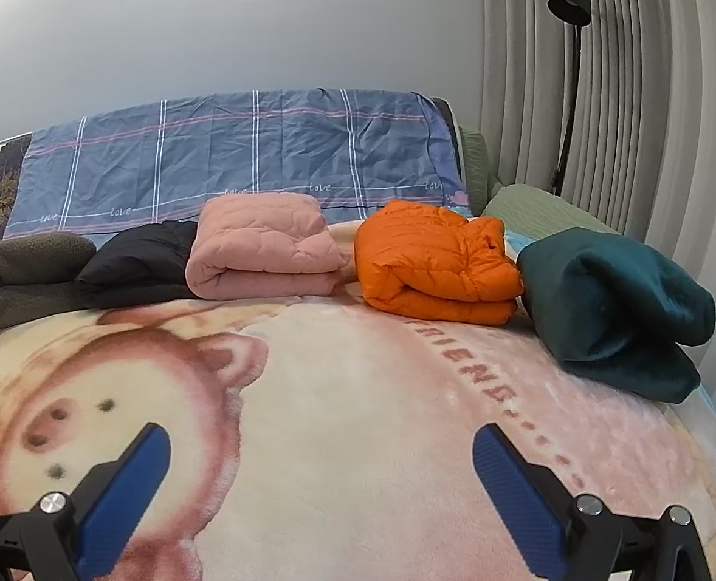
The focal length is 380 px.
Operator: Estimate depth: the spot at (405, 306).
Robot: approx. 0.475 m
Operator: which one closer to camera, the spot at (71, 468) or the spot at (5, 407)?
Robot: the spot at (71, 468)
Operator: Could you estimate how far the pig blanket at (320, 481) is from the camera?
Robot: approx. 0.247 m
